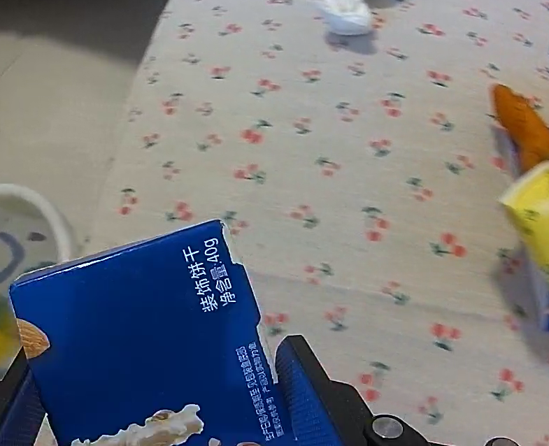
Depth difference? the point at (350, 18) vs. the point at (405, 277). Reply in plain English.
The depth of the point at (350, 18) exceeds that of the point at (405, 277) by 55 mm.
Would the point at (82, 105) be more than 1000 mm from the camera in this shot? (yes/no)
No.
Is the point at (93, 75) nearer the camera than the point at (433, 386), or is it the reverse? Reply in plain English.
In the depth comparison of the point at (93, 75) and the point at (433, 386), the closer one is the point at (433, 386).
